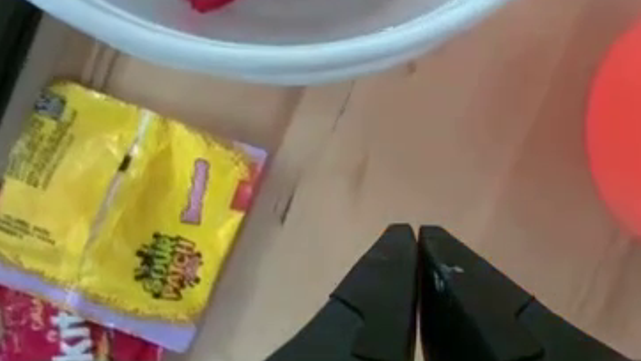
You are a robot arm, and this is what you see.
### Quick one: depth of the spot at pixel (x=532, y=168)? Tell me briefly.
Maybe 224 mm.

### camera to the yellow packet at (x=124, y=211) distance pls
Tell me briefly.
That's 209 mm.

### Check whether the distance from the camera to the spot at pixel (x=594, y=202) is below 440 mm. Reply YES or NO.
YES

### Is the spot at pixel (x=39, y=282) out past 440 mm from the camera? Reply YES or NO.
NO

